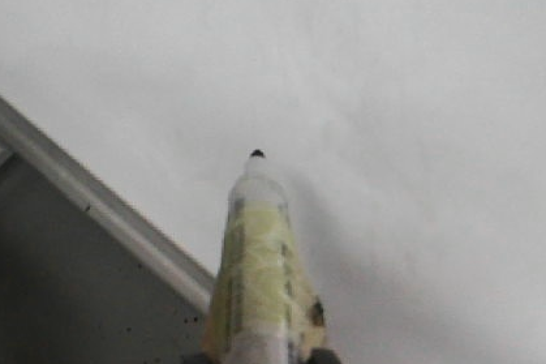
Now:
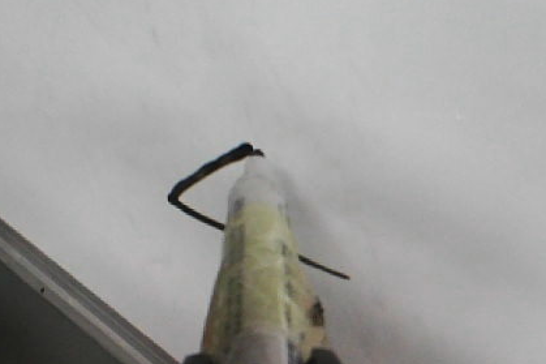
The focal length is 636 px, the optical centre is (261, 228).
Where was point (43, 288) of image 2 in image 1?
[89, 206]
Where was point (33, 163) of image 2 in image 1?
[83, 81]
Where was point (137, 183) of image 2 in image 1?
[187, 100]
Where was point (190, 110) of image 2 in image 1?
[245, 24]
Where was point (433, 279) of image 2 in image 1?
[481, 194]
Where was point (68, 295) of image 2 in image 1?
[112, 213]
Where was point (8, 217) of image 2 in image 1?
[55, 135]
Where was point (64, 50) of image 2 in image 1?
out of view
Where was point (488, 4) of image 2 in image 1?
out of view
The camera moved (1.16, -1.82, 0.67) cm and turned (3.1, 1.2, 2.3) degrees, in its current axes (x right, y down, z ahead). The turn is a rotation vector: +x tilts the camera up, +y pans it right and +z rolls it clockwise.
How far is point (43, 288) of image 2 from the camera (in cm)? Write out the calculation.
In image 1: (89, 206)
Lens distortion: small
With the camera's turn undone = (89, 206) rotated by (-3.1, -1.2, -2.3) degrees = (75, 248)
Disparity in y = 248 - 288 = -40 px
Pixels from centre = 248 - 228 = 20 px
Depth = (focal length * move down - pixels from centre * move ahead) / disparity = (636 * (-1.82) - 20 * 0.67) / (-40) = (-1157.52 - 13.4) / (-40) = -1170.92 / (-40) = 29.3 cm
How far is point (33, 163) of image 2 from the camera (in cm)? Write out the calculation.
In image 1: (83, 81)
Lens distortion: small
With the camera's turn undone = (83, 81) rotated by (-3.1, -1.2, -2.3) degrees = (65, 123)
Disparity in y = 123 - 163 = -40 px
Pixels from centre = 123 - 228 = -105 px
Depth = (focal length * move down - pixels from centre * move ahead) / disparity = (636 * (-1.82) - (-105) * 0.67) / (-40) = (-1157.52 - (-70.35)) / (-40) = -1087.17 / (-40) = 27.2 cm
